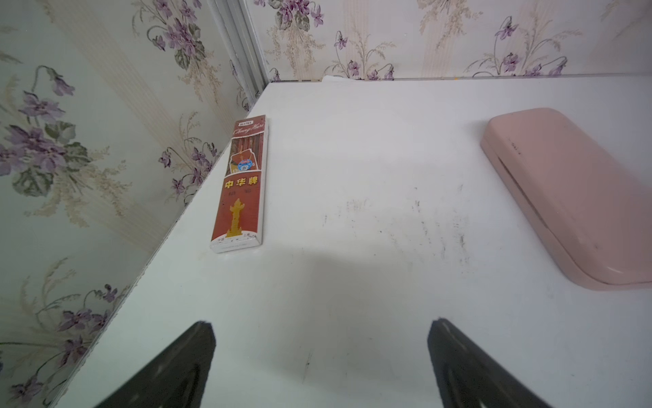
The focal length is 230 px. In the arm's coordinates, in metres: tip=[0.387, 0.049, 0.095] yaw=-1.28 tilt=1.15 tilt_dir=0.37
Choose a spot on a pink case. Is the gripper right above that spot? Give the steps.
Pink case: at (564, 198)
Where the gripper would land: (342, 358)
Offset right in the picture: about 0.180 m
Offset up in the picture: about 0.092 m
Picture right, in the arm's axes = (cos(yaw), sin(yaw)) = (cos(-1.28), sin(-1.28)) = (0.287, -0.958)
Picture up, in the arm's axes = (-sin(yaw), cos(yaw)) = (0.958, 0.287)
Move = offset right * picture right + offset up * picture up = 0.180 * (0.287, -0.958) + 0.092 * (0.958, 0.287) = (0.140, -0.146) m
New position = tip + move = (0.387, 0.049) + (0.140, -0.146) = (0.527, -0.097) m
Distance to move = sqrt(0.140^2 + (-0.146)^2) = 0.202 m
Lined up (within 0.02 m)? 0.202 >= 0.02, so no
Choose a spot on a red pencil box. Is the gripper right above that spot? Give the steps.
Red pencil box: at (243, 183)
Where the gripper would land: (342, 358)
Offset right in the picture: about -0.101 m
Offset up in the picture: about 0.157 m
Picture right, in the arm's axes = (cos(yaw), sin(yaw)) = (cos(-1.28), sin(-1.28)) = (0.287, -0.958)
Picture up, in the arm's axes = (-sin(yaw), cos(yaw)) = (0.958, 0.287)
Move = offset right * picture right + offset up * picture up = -0.101 * (0.287, -0.958) + 0.157 * (0.958, 0.287) = (0.121, 0.142) m
New position = tip + move = (0.387, 0.049) + (0.121, 0.142) = (0.508, 0.191) m
Distance to move = sqrt(0.121^2 + 0.142^2) = 0.187 m
Lined up (within 0.02 m)? 0.187 >= 0.02, so no
